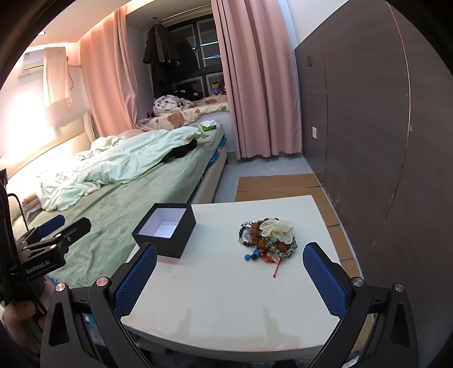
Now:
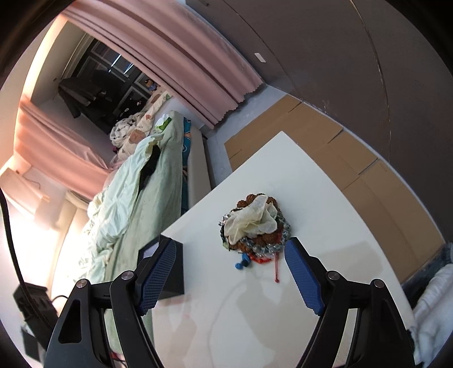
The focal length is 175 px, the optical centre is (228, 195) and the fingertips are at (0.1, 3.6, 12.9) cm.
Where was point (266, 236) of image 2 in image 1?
[282, 244]
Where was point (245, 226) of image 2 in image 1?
[275, 231]
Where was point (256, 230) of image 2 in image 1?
[279, 237]
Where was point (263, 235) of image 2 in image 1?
[280, 243]
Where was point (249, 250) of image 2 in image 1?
[267, 247]
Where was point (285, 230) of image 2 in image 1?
[292, 248]
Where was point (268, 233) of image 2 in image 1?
[284, 243]
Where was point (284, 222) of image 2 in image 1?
[295, 243]
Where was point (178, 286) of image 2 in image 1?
[179, 248]
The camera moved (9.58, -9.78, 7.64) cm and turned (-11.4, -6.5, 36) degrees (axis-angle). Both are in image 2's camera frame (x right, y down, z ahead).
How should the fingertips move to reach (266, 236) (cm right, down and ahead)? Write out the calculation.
Same point in image 1: (282, 244)
Lens distortion: small
Corrected for the turn = (282, 244) rotated by (11.4, 6.5, -36) degrees = (311, 164)
Shift in y = 164 - 236 = -72 px
Pixels from centre = 164 - 195 = -31 px
Depth = (focal length * move down - pixels from centre * move ahead) / shift = (175 * (-9.78) - (-31) * 7.64) / (-72) = (-1711.5 - (-236.84)) / (-72) = -1474.66 / (-72) = 20.5 cm
Right of the camera: about 4.6 cm
Down from the camera: about 5.0 cm
From the fingertips = (right, down, depth) - fingertips = (4.6, 5.0, 20.5) - (0.1, 3.6, 12.9) = (4.5, 1.4, 7.6) cm
Between the fingers? no
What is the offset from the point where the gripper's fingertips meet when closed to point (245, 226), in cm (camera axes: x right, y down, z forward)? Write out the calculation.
Same point in image 1: (275, 231)
Lens distortion: small
Corrected for the turn = (275, 231) rotated by (11.4, 6.5, -36) degrees = (298, 157)
Shift in y = 157 - 226 = -69 px
Pixels from centre = 157 - 195 = -38 px
Depth = (focal length * move down - pixels from centre * move ahead) / shift = (175 * (-9.78) - (-38) * 7.64) / (-69) = (-1711.5 - (-290.32)) / (-69) = -1421.18 / (-69) = 20.6 cm
Right of the camera: about 2.0 cm
Down from the camera: about 3.8 cm
From the fingertips = (right, down, depth) - fingertips = (2.0, 3.8, 20.6) - (0.1, 3.6, 12.9) = (1.9, 0.2, 7.7) cm
Between the fingers? no
